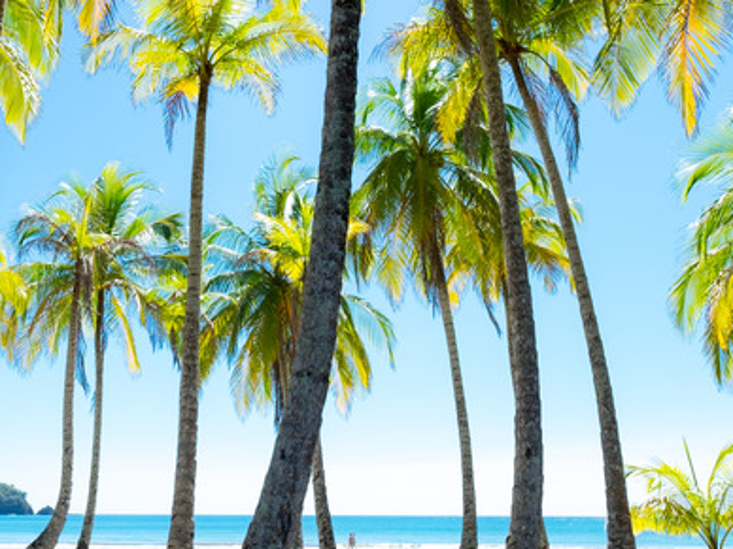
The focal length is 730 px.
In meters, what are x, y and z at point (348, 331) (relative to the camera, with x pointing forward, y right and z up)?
(16.56, -0.47, -1.28)

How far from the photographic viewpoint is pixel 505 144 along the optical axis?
8.15m

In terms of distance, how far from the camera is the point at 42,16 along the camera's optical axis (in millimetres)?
9997

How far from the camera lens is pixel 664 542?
55.7 metres

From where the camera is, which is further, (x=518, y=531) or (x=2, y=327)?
(x=2, y=327)

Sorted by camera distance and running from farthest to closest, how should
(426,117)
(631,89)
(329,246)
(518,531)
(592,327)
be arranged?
(426,117) > (631,89) > (592,327) > (518,531) > (329,246)

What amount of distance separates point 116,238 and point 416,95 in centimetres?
726

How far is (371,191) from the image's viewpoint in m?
15.5

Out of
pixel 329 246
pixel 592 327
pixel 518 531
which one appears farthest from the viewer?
pixel 592 327

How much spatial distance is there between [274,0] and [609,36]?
16.2 ft

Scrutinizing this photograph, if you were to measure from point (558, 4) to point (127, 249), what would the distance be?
32.0 feet

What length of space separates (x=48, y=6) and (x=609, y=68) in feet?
27.0

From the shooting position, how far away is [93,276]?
15715 millimetres

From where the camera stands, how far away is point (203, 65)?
11066 millimetres

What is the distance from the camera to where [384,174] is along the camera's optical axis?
1525cm

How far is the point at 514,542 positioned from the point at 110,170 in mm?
12775

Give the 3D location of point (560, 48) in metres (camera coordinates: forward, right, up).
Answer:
(13.28, 3.29, 3.95)

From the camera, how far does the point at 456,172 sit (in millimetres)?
15615

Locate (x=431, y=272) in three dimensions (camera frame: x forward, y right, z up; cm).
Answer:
(1575, 130, 4)

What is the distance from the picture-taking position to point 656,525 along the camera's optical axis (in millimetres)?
15130

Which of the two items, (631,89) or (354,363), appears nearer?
(631,89)

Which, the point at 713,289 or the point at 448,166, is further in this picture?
the point at 448,166

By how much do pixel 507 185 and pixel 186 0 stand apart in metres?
5.70
